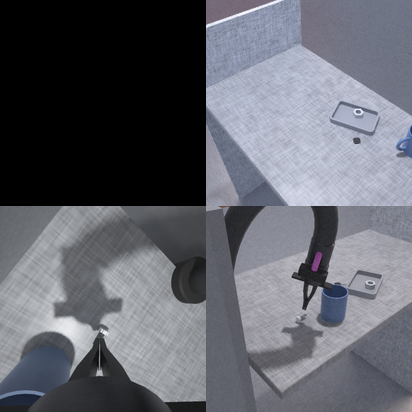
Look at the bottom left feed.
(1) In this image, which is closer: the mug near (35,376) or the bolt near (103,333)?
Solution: mug
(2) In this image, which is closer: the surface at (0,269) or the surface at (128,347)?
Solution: surface at (128,347)
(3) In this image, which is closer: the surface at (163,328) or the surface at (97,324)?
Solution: surface at (97,324)
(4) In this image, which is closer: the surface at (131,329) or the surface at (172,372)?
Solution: surface at (131,329)
